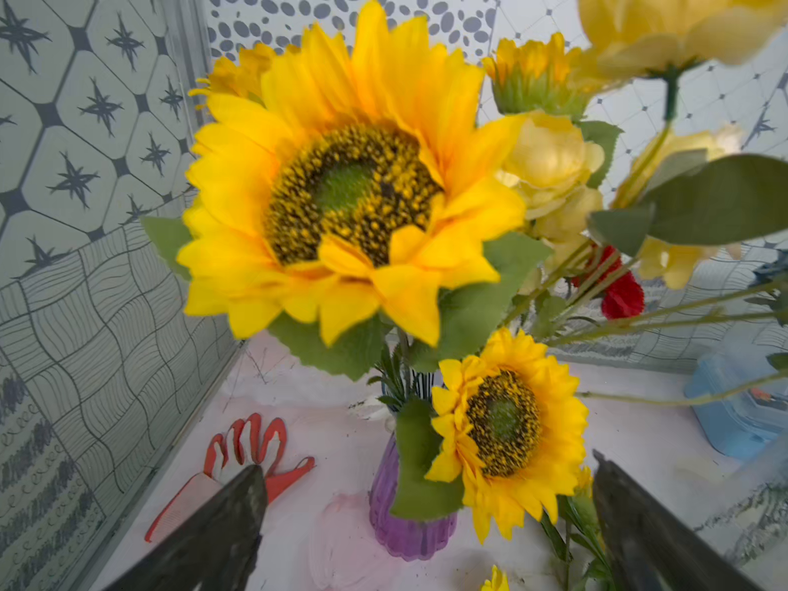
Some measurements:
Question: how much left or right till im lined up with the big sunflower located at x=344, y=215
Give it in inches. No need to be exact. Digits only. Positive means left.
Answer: +1

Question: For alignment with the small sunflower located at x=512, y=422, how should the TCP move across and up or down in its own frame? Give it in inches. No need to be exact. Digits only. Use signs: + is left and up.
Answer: [-2, -2]

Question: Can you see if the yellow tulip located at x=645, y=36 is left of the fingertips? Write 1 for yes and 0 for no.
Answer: 0

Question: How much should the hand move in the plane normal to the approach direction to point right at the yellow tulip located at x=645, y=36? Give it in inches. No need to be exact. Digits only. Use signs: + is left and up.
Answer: [-2, +4]

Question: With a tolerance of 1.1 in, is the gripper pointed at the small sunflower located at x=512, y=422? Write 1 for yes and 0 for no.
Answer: 0

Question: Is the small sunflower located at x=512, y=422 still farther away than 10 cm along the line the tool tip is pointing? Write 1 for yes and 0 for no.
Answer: 0

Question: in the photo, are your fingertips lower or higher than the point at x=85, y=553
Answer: higher

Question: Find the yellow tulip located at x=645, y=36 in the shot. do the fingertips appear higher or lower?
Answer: lower

